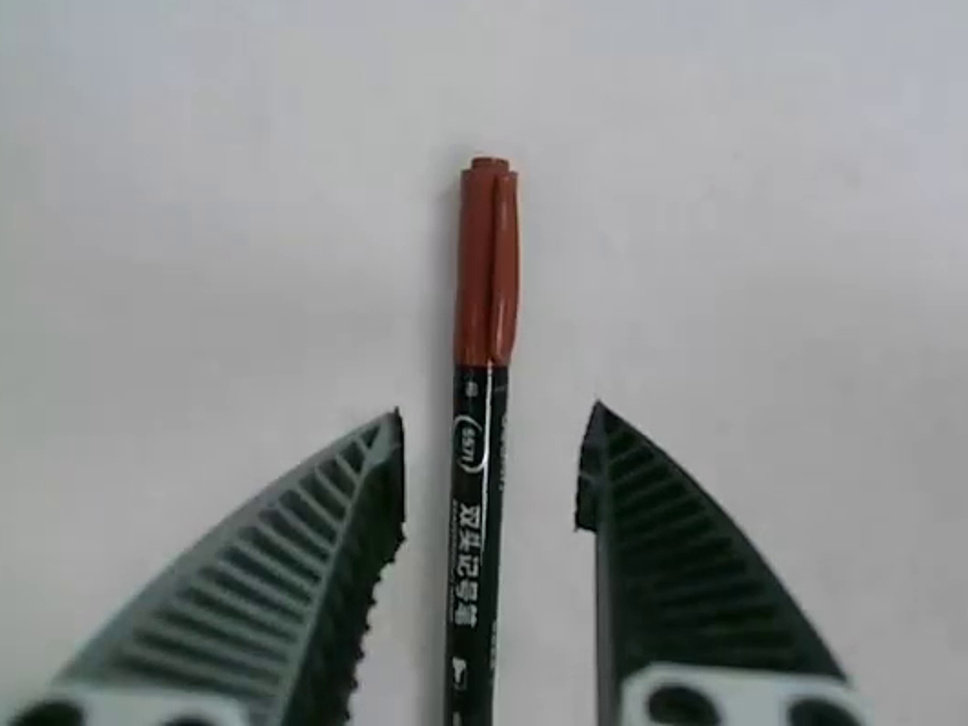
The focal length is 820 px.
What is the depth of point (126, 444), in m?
0.199
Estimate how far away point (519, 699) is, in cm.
19.4
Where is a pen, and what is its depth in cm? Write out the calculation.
Location: (486, 244)
Edge pixels: (453, 441), (502, 443)
Apparent span = sqrt((502 - 453)**2 + (443 - 441)**2) = 49 px
Actual span ~ 1.1 cm
Depth = focal length * actual span / apparent span = 820 * 1.1 / 49 = 18.4 cm
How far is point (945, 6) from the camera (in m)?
0.183
